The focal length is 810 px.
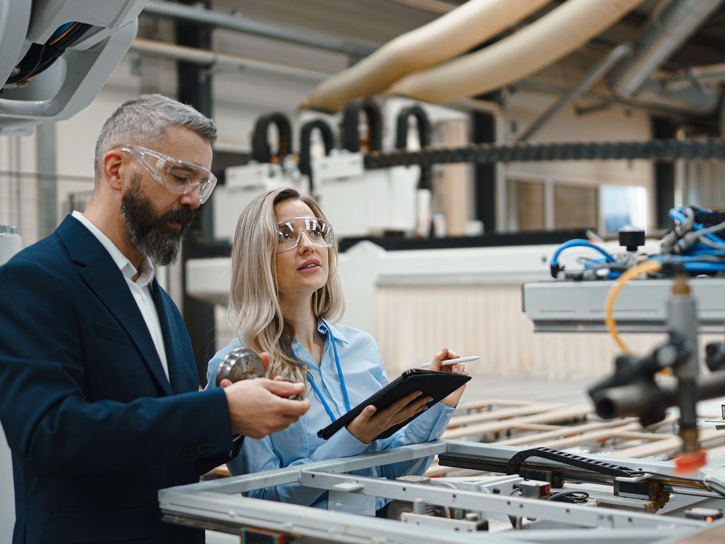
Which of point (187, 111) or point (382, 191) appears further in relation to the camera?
point (382, 191)

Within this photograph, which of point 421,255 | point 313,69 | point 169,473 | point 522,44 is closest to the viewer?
point 169,473

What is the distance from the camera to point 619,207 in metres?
14.0

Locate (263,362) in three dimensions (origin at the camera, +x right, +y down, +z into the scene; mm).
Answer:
(-186, 170, 1536)

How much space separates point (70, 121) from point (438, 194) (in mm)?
4674

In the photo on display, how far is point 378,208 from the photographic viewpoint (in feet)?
21.8

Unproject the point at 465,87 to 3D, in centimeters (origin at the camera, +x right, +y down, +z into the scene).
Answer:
(109, -194, 859)

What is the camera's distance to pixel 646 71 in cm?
989

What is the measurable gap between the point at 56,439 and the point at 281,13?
9.26 m

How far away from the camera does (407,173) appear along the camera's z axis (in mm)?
6717

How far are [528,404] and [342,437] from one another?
2.43 meters

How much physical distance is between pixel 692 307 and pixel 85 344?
96 centimetres

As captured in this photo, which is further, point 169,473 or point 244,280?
point 244,280

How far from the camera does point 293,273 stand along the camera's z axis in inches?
76.0

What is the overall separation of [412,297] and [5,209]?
3377mm

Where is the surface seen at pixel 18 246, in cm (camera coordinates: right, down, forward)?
(-95, -7, 226)

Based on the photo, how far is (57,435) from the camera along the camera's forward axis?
4.03 feet

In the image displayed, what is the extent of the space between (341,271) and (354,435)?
486cm

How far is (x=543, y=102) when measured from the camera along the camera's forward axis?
13.1m

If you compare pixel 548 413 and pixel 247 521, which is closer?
pixel 247 521

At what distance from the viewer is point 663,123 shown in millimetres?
14974

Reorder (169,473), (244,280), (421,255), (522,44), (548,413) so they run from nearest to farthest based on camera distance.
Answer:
1. (169,473)
2. (244,280)
3. (548,413)
4. (421,255)
5. (522,44)

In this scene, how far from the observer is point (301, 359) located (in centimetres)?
189
